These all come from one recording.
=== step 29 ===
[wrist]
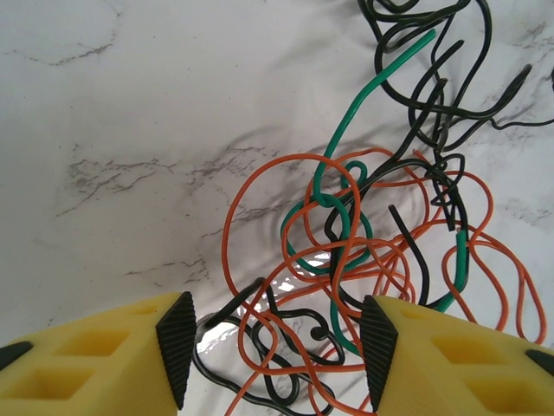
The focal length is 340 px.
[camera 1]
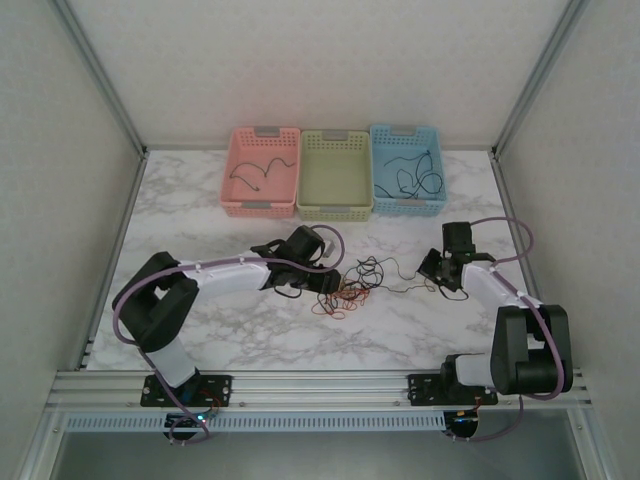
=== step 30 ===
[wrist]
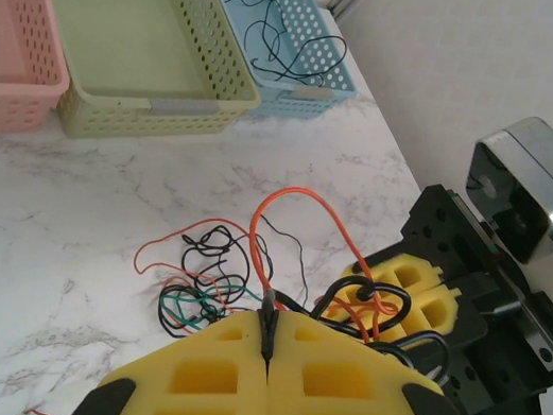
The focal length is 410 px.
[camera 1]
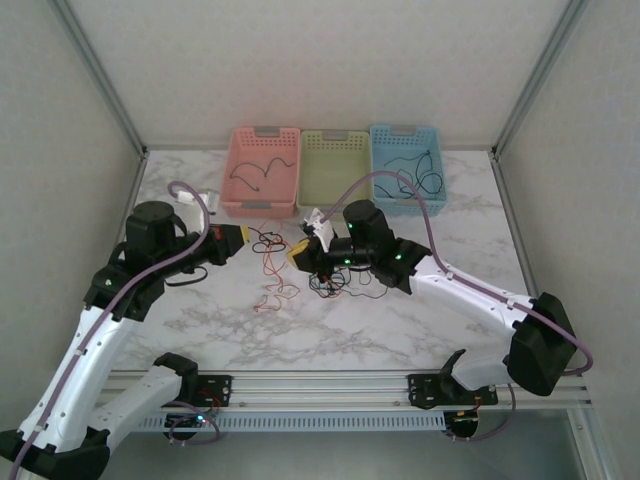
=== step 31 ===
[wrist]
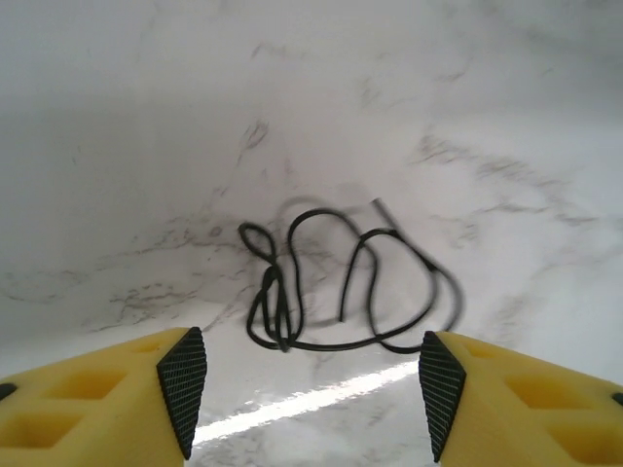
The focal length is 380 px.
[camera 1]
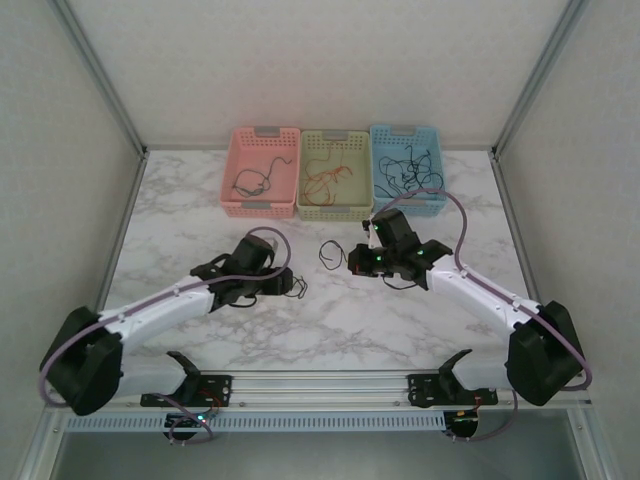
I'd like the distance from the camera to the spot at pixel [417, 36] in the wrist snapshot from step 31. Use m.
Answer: 0.187 meters
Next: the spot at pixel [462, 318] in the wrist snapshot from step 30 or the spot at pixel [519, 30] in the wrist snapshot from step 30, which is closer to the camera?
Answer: The spot at pixel [462, 318] in the wrist snapshot from step 30
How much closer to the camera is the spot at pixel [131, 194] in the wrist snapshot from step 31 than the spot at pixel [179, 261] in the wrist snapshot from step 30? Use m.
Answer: 0.283 meters
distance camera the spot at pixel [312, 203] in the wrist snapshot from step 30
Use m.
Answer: 0.592 meters
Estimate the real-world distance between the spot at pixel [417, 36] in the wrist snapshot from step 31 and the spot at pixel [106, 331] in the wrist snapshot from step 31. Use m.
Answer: 0.192 meters
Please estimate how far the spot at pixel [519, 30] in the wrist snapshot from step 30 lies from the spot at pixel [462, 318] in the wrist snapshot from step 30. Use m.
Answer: 0.707 meters
